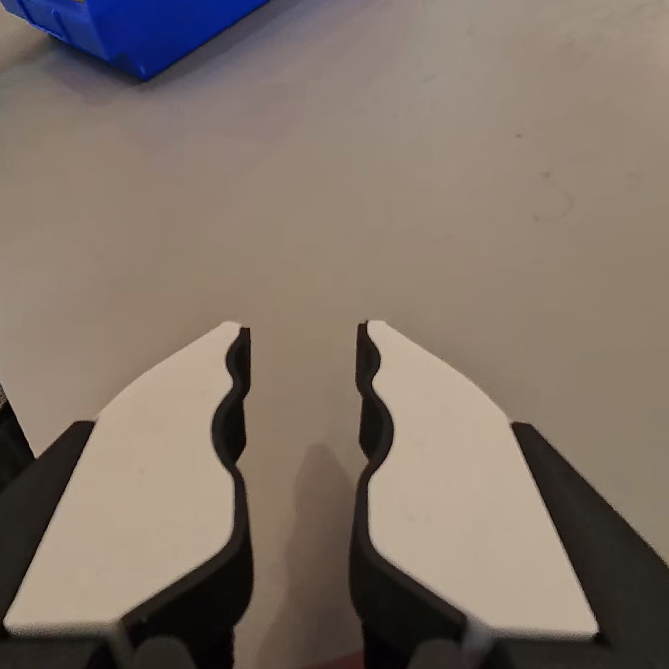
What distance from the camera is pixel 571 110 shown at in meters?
0.275

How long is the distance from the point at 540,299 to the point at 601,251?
33 mm

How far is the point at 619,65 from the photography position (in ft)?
0.950

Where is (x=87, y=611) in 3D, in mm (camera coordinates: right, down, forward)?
(-30, 33, 60)

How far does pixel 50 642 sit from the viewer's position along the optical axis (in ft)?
0.187

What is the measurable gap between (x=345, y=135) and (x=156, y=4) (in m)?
0.178

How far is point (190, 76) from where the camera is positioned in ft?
1.254

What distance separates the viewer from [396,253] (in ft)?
0.788

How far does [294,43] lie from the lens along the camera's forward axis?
0.379 meters

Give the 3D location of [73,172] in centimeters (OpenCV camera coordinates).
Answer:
(-16.7, -10.2, 33.8)

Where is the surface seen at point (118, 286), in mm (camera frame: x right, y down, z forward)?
(-109, -23, 264)

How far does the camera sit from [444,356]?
0.667 feet

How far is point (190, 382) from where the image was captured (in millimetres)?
101

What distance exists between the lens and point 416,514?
0.076 metres
